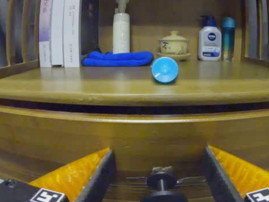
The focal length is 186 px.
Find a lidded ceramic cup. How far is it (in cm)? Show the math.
Pixel: (173, 42)
Edge pixels: (158, 45), (188, 46)
Size in the image = sqrt((188 - 158)^2 + (46 - 45)^2) = 30 px
Physical size ≈ 7.4 cm
Depth = focal length * physical size / size in the image = 186 * 7.4 / 30 = 45.9 cm
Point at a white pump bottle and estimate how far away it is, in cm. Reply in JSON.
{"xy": [121, 27], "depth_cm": 47.7}
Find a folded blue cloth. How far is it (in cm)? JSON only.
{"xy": [118, 59], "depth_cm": 38.5}
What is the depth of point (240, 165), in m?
0.105
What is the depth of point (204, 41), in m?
0.477
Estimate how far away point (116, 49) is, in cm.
48.1
